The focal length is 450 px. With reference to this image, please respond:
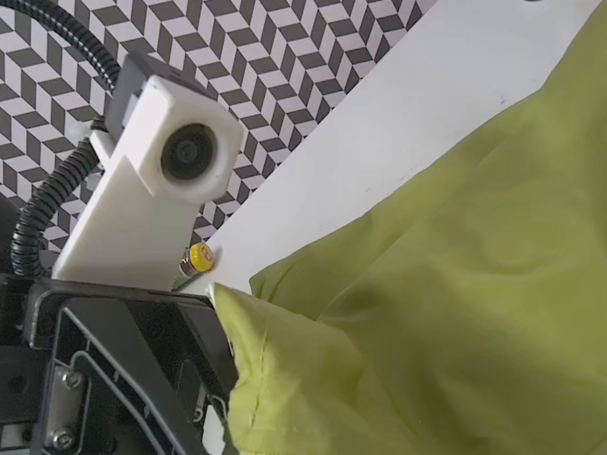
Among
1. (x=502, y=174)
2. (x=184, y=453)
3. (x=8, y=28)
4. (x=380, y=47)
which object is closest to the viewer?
(x=184, y=453)

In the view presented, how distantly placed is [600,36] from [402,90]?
228 millimetres

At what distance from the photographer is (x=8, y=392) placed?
0.461 ft

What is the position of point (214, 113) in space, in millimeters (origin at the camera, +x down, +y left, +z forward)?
(-35, 31, 154)

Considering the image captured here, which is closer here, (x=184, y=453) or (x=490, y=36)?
(x=184, y=453)

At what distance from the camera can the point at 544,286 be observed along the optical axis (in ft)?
0.81

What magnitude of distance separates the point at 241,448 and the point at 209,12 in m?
0.53

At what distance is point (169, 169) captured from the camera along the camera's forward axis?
6.07 inches

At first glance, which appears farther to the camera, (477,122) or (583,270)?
(477,122)

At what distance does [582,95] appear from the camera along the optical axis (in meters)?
0.29

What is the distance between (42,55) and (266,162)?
0.30m

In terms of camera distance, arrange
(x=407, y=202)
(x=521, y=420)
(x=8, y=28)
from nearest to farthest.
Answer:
1. (x=521, y=420)
2. (x=407, y=202)
3. (x=8, y=28)

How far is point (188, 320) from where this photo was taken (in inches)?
6.67

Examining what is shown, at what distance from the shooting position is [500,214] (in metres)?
0.29

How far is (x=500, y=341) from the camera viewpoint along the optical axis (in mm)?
245

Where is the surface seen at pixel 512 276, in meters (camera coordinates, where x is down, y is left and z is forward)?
(0.027, -0.107, 0.259)

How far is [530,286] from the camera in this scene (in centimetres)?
25.0

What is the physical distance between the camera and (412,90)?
0.51 meters

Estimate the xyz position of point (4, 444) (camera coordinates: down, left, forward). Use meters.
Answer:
(0.077, 0.113, 0.144)

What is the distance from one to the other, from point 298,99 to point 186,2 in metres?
0.18

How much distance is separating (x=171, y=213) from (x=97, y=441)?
0.08 meters

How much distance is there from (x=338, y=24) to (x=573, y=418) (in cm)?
50.8

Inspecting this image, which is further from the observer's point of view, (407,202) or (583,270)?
(407,202)
